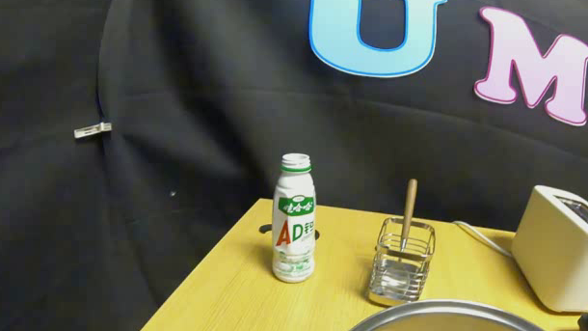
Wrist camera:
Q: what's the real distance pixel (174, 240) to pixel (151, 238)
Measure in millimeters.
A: approximately 64 mm
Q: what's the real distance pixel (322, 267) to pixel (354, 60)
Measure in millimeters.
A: approximately 512 mm
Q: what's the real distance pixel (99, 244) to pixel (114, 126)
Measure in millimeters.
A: approximately 312 mm
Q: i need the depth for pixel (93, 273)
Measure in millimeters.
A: approximately 552 mm
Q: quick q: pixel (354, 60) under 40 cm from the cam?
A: no
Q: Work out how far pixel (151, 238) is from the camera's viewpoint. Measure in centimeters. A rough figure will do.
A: approximately 69 cm
